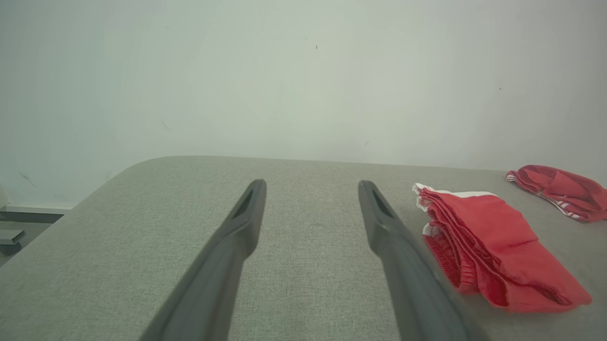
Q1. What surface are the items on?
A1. A plain greyish surface

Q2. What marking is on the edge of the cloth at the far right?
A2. It has white stripes along its edge.

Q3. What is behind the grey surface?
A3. A plain white wall

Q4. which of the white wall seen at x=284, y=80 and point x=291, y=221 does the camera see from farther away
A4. The white wall seen at x=284, y=80 is further.

